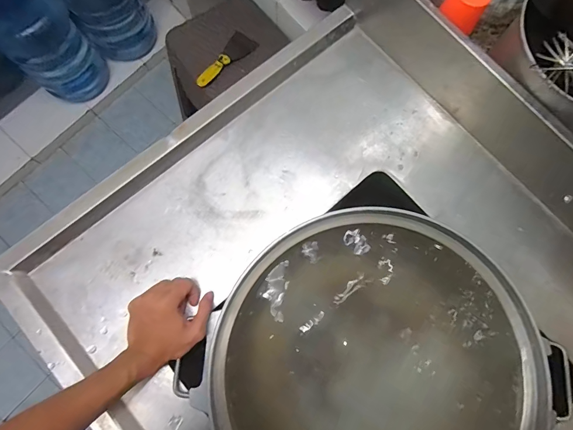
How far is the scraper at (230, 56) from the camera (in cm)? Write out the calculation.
Endpoints: (245, 35), (202, 88)
Real size ≈ 18.1 cm
Apparent size = sqrt((245 - 202)^2 + (88 - 35)^2) = 68 px
Focal length ≈ 340 px
Distance from the camera = focal length * real size / apparent size = 340 * 18.1 / 68 = 90.5 cm
